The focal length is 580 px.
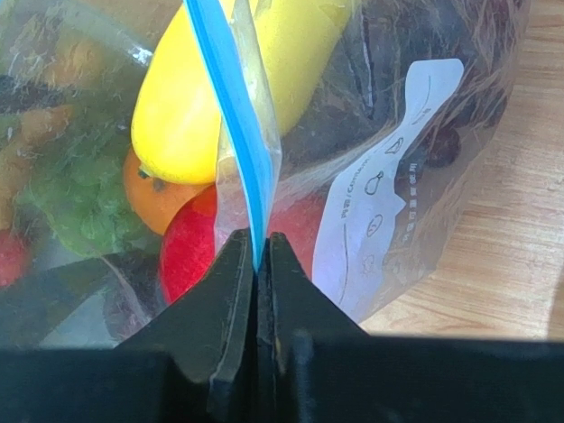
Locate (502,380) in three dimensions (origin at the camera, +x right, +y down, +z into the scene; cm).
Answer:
(1.2, 1.0, 3.4)

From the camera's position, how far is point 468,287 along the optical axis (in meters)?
0.34

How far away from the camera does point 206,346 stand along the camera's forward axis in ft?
0.26

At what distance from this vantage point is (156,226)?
0.25 metres

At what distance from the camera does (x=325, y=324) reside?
8.8cm

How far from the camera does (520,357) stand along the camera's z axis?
0.04m

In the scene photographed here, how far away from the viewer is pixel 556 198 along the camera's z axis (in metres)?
0.32

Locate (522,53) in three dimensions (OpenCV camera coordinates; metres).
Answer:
(0.125, -0.083, 0.305)

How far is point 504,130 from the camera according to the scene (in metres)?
0.32

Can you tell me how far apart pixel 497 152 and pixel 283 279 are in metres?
0.25

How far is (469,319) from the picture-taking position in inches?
13.46

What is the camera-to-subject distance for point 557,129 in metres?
0.31

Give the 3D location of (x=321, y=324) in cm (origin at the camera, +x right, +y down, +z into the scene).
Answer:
(0.6, 1.7, 8.8)

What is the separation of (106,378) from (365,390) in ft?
0.05

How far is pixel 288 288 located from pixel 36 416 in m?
0.07

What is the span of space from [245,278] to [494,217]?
0.819 ft
